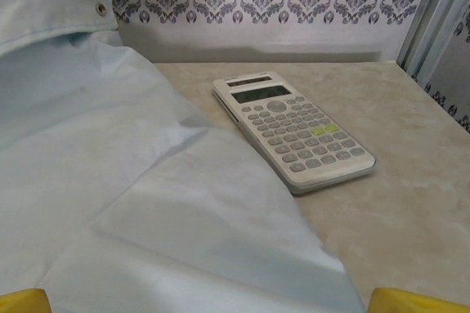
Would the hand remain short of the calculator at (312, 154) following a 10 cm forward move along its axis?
yep
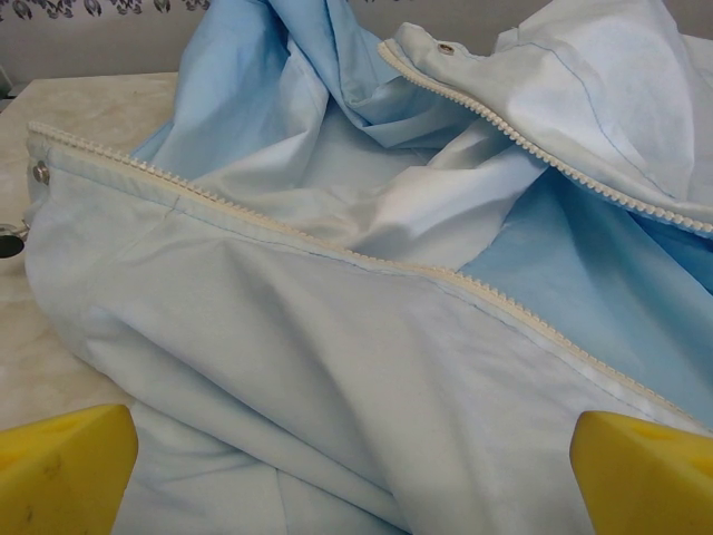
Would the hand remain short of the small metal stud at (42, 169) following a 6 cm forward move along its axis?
yep
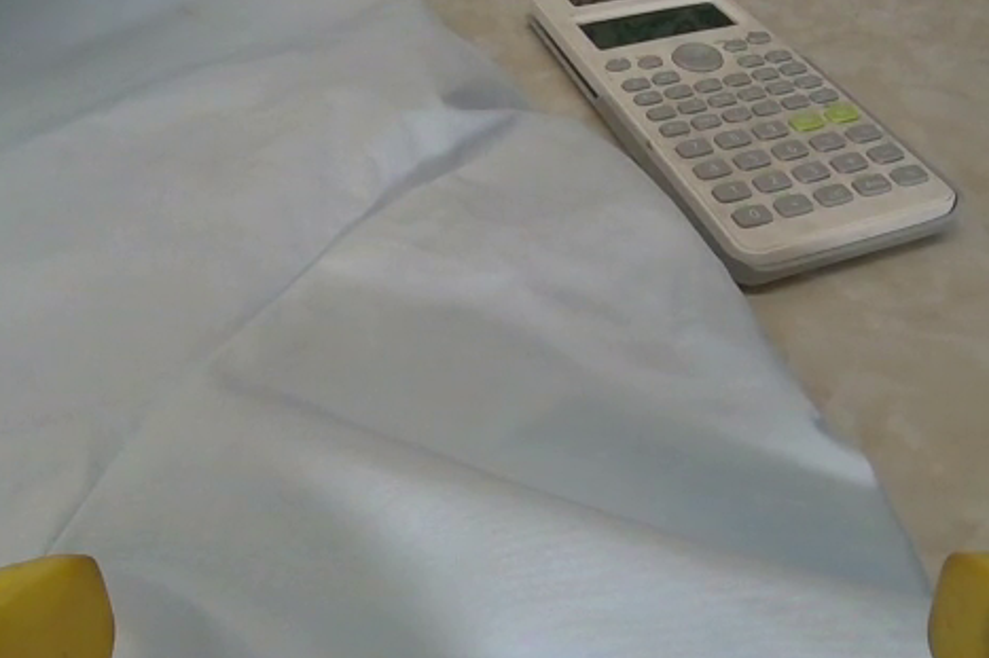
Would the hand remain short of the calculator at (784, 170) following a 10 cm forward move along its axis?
yep
